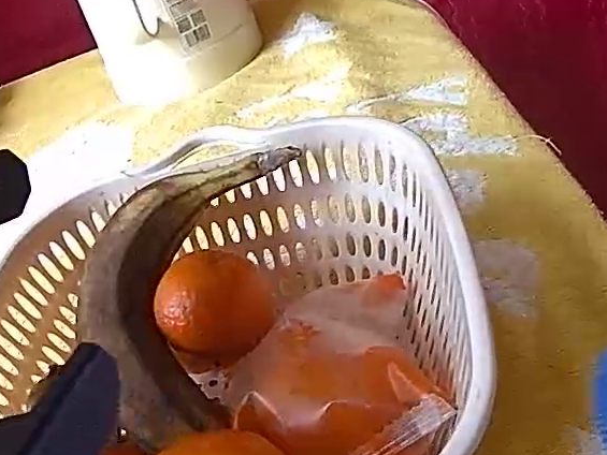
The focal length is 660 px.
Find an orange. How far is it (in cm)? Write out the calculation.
Position in the image: (214, 303)
Endpoints: (165, 340), (260, 271)
Size in pixels = √((260 - 165)² + (340 - 271)²) = 117 px
Actual size ≈ 3.8 cm
Distance = focal length × actual size / size in pixels = 660 × 3.8 / 117 = 21.4 cm
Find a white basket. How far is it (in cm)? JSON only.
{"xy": [472, 287], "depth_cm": 15.6}
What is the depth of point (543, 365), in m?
0.218
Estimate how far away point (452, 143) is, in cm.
34.4
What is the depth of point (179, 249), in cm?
23.5
